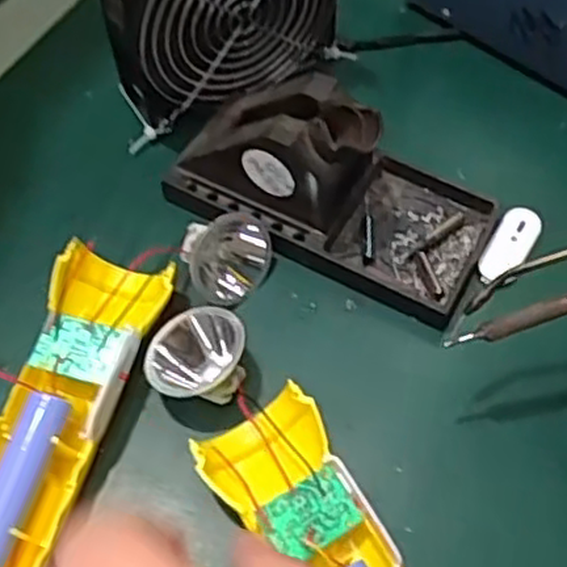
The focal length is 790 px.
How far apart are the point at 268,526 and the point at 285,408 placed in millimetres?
48

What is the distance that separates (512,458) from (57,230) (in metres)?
0.251

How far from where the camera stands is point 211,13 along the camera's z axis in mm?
388

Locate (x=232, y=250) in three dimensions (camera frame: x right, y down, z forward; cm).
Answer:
(-2.4, -1.6, 38.1)

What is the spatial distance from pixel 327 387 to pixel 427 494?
6.5 centimetres

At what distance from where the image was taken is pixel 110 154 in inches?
17.09

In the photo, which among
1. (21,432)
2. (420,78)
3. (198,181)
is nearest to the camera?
(21,432)

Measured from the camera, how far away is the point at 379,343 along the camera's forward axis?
37.5 cm

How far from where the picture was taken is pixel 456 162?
1.513ft

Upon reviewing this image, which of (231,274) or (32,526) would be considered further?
(231,274)

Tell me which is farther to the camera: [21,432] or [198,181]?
[198,181]

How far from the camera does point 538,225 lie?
39.9cm

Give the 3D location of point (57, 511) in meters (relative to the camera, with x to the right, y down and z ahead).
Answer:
(-0.089, 0.090, 0.328)

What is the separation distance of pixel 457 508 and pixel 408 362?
0.223 feet

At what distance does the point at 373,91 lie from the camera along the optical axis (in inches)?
18.13

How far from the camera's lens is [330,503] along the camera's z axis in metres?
0.311

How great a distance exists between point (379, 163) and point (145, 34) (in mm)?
134

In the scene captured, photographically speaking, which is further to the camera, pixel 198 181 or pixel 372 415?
pixel 198 181

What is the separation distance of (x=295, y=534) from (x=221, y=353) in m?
0.091

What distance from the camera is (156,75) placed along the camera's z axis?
0.402 metres

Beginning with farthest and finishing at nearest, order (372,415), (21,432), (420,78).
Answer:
(420,78), (372,415), (21,432)

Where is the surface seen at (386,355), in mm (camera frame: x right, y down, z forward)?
(49, 34, 371)

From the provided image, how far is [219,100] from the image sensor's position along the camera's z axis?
1.436 feet
